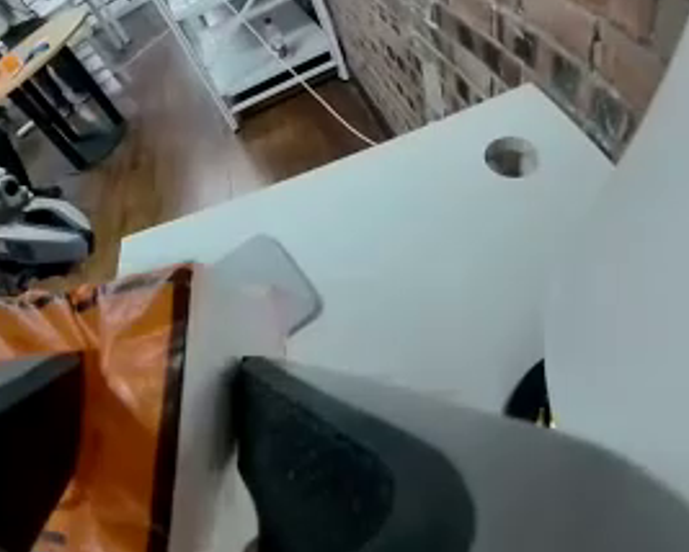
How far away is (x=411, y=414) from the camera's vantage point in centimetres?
9.4

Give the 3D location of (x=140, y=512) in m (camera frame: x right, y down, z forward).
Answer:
(-0.048, 0.068, 0.094)

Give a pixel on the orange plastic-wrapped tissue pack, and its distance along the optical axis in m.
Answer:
(96, 398), 0.093 m

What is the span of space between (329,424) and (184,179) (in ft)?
5.585

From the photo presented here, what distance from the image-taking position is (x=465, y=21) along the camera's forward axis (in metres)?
0.520

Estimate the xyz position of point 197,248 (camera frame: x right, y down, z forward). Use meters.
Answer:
(-0.181, -0.030, 0.472)

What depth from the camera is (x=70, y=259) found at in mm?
311

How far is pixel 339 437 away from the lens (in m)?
0.084

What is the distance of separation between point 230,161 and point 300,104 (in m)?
0.400

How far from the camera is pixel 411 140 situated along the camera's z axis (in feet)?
1.538

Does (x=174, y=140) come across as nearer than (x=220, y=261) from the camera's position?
No

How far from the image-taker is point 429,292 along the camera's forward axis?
1.258ft

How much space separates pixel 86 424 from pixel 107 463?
13 mm

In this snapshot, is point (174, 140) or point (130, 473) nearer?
point (130, 473)

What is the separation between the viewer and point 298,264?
435 millimetres

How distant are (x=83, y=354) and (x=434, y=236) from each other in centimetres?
35.9

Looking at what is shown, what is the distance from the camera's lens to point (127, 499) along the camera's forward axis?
0.309ft

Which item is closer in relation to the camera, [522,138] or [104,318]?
[104,318]
